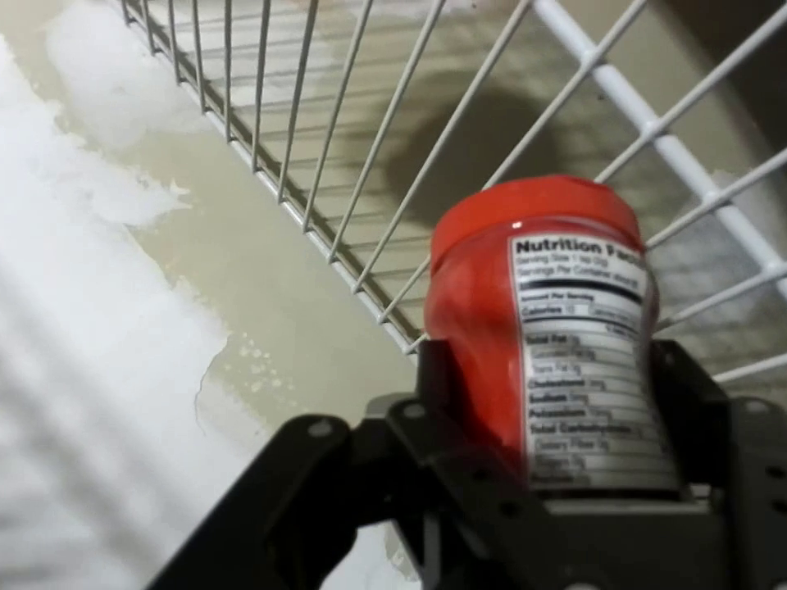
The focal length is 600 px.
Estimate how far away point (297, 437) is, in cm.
11.2
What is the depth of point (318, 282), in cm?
40.1
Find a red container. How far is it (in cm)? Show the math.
Location: (540, 300)
Edge pixels: (454, 354), (651, 329)
Size in the image = sqrt((651 - 454)^2 + (354 - 329)^2) = 199 px
Real size: about 4.9 cm
Distance = focal length * real size / size in the image = 600 * 4.9 / 199 = 14.8 cm
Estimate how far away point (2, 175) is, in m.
0.36
